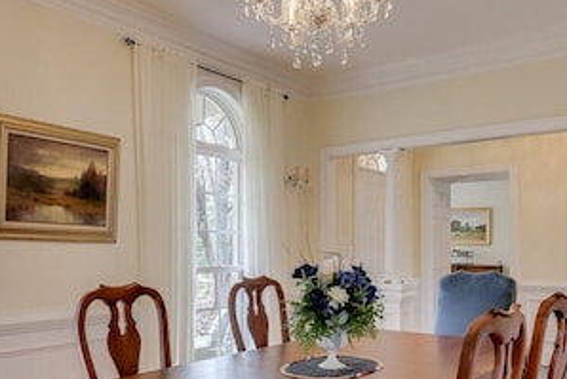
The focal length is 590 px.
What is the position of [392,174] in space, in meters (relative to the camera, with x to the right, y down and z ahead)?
(0.93, -0.12, 5.05)

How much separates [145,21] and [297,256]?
91.2 inches

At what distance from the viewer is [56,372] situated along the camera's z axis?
10.7ft

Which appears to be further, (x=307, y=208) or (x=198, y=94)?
(x=307, y=208)

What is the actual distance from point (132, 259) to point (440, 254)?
402 cm

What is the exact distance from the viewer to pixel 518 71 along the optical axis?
14.4ft

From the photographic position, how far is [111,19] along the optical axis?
3702 mm

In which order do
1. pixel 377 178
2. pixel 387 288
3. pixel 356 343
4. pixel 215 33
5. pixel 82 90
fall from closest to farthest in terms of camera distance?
pixel 356 343 → pixel 82 90 → pixel 215 33 → pixel 387 288 → pixel 377 178

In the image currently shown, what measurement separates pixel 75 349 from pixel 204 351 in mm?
1141

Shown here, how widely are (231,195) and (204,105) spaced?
71 centimetres

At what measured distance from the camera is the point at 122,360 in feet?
8.10

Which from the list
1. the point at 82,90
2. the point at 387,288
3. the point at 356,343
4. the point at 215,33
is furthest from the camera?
the point at 387,288

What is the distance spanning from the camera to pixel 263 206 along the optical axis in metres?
4.62

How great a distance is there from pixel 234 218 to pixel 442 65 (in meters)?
2.00

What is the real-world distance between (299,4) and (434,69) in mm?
2534

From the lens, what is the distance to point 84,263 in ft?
11.3

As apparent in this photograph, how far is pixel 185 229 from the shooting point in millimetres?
3916

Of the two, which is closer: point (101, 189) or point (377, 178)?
point (101, 189)

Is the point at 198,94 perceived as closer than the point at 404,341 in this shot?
No

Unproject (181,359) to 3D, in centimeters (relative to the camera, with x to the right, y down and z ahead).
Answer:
(-67, 112, 378)

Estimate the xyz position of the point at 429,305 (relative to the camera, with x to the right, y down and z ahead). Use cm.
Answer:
(157, 127, 630)

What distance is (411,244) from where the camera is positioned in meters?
6.51

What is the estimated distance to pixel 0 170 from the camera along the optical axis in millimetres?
3079
